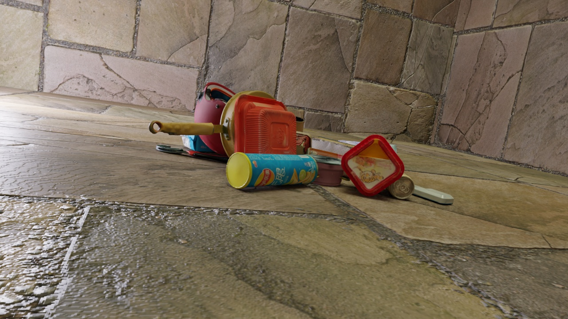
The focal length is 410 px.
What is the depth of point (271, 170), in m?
0.827
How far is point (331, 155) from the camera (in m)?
1.100
